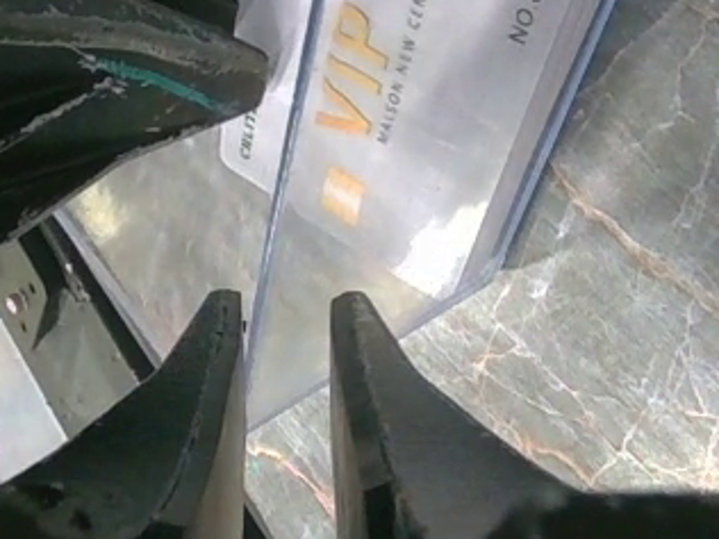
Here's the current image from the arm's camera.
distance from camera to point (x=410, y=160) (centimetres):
17.3
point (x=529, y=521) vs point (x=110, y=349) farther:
point (x=110, y=349)
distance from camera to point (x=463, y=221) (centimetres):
17.2
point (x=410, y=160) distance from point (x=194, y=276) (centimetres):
14.3
